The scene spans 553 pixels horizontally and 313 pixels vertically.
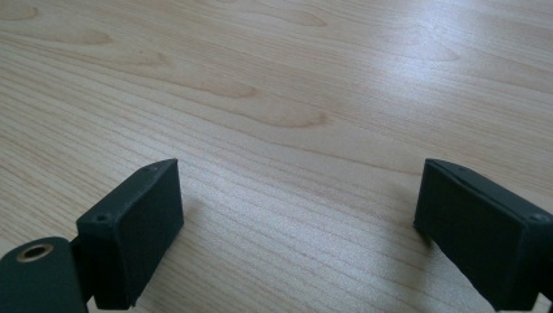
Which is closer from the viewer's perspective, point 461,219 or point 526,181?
point 461,219

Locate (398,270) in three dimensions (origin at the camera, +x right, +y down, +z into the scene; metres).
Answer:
(0.041, 0.038, 0.094)

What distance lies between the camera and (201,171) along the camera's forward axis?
0.111 m

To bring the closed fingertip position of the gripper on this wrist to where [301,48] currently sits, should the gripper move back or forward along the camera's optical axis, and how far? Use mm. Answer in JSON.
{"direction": "forward", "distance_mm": 30}

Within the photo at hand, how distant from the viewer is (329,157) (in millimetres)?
114

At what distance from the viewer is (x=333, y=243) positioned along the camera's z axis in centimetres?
9.9

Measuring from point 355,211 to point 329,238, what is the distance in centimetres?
1.4

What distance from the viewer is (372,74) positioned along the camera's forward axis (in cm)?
13.4

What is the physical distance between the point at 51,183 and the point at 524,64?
0.709 feet

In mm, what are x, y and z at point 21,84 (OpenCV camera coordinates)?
(-119, -34, 132)

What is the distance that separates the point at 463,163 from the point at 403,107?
3.3 centimetres

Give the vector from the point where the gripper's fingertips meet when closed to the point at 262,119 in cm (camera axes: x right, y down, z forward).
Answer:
(-1.4, -2.2, 1.0)

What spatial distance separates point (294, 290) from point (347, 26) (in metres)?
0.130

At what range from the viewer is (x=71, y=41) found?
0.145 metres

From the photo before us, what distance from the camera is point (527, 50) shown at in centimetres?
14.0

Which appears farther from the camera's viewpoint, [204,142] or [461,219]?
[204,142]

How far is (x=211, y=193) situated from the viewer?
0.107m

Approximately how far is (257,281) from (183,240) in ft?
0.097

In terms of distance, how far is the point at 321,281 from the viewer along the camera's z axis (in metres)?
0.093

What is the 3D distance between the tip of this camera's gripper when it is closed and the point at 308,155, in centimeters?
0.8

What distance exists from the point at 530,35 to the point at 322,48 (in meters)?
0.107

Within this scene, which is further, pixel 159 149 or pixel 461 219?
pixel 159 149

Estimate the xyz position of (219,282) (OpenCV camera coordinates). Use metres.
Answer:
(-0.018, 0.041, 0.093)

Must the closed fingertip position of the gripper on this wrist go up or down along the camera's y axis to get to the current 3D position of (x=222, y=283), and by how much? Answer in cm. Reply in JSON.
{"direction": "down", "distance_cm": 3.5}

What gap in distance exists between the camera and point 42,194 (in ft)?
0.350
